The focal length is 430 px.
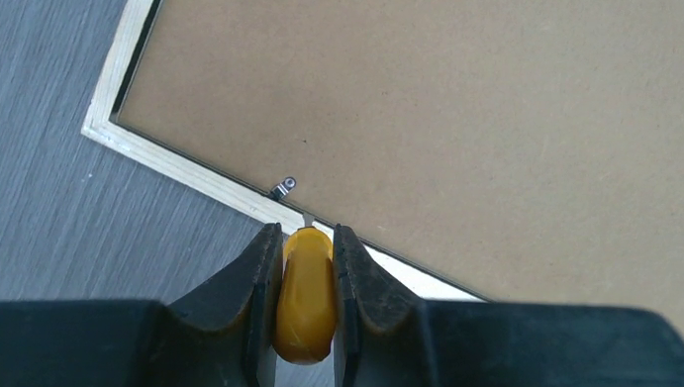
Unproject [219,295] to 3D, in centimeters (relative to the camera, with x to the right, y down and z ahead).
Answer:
(-2.4, 2.0, 8.4)

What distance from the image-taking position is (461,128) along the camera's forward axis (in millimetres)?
254

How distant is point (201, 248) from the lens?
0.914ft

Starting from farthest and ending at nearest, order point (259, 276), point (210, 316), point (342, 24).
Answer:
point (342, 24) > point (259, 276) > point (210, 316)

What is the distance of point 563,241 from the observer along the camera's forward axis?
0.859ft

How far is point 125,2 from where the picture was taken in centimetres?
25.7

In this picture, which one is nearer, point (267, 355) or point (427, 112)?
point (267, 355)

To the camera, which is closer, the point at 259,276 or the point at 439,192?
the point at 259,276

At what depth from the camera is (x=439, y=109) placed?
0.252 m

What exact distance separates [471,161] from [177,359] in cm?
23.5

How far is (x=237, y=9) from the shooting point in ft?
0.811

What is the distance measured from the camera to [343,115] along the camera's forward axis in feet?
0.834

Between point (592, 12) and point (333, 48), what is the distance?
5.71 inches

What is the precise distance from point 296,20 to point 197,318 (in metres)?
0.215

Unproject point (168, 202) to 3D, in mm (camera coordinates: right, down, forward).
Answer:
(-114, 6, 274)

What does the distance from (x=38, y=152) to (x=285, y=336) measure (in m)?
0.262

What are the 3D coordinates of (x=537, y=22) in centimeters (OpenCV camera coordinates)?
(10.9, -9.6, 24.4)

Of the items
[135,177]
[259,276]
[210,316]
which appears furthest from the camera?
[135,177]

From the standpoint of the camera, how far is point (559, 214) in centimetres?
26.0

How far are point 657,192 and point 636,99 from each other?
0.181ft

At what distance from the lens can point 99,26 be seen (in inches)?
10.20

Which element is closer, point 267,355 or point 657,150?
point 267,355
